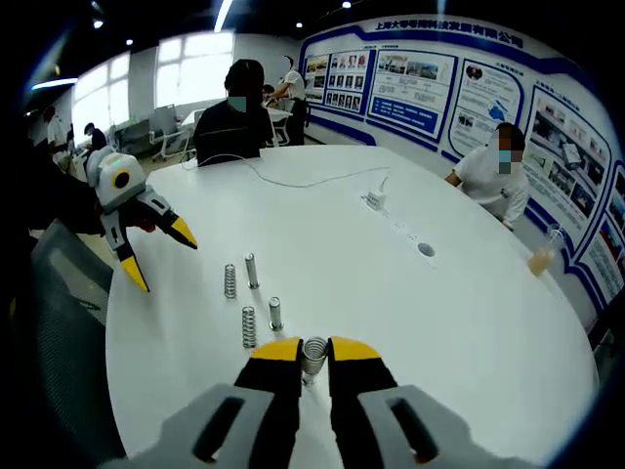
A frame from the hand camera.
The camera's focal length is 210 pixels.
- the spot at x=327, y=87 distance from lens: 294 centimetres.
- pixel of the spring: x=312, y=355
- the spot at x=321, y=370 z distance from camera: 20 centimetres.
